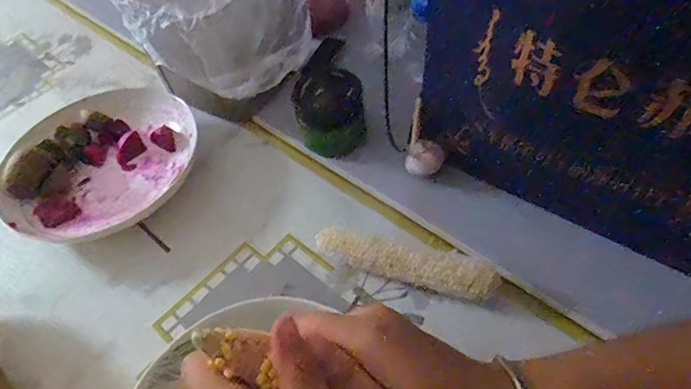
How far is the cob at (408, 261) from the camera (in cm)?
38.8
